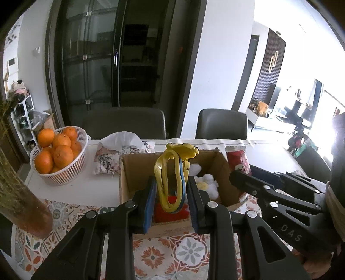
the white counter near (x=86, y=189) distance to camera	13.0 in
the open cardboard box near (x=138, y=172) camera depth	11.9 in
farther item, the spot at (x=107, y=182) vs the spot at (x=233, y=44)	the spot at (x=233, y=44)
sensor-to-spot at (x=249, y=117) distance	93.3 in
